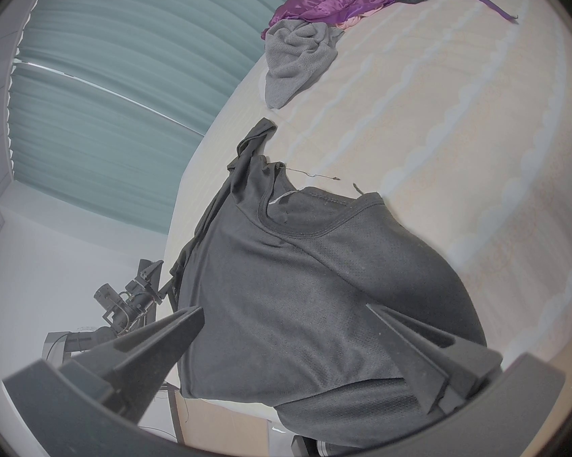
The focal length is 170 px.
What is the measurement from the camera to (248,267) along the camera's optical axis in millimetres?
238

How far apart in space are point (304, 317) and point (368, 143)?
0.593ft

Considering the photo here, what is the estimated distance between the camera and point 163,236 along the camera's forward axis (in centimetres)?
223.6

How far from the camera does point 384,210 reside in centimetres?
12.7

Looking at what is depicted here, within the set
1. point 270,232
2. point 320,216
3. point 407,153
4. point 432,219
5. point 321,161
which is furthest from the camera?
point 270,232

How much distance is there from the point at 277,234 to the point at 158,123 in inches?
68.75

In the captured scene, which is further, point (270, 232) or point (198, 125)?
point (198, 125)

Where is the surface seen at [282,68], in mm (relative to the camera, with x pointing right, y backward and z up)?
(-3, -253, 299)

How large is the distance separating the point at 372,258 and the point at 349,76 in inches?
10.19

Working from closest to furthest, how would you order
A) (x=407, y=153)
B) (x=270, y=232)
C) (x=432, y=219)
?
(x=432, y=219), (x=407, y=153), (x=270, y=232)

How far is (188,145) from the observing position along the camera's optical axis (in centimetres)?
143.1

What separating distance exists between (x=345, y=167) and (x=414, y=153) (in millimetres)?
69

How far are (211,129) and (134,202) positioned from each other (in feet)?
5.265

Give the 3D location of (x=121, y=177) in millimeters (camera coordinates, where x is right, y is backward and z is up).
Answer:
(-1821, -1414, 550)

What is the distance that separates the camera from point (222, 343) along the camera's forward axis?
9.30 inches

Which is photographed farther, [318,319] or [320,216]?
[320,216]

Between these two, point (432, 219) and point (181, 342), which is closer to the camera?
point (181, 342)

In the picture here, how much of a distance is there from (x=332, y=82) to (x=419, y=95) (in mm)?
150

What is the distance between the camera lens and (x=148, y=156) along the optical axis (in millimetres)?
1371

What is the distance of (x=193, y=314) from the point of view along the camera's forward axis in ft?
0.262

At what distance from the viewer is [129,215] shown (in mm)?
1825

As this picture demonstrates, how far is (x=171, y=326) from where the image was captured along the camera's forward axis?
63 millimetres

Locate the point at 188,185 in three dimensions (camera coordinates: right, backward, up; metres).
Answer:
(-0.556, -0.893, 0.243)
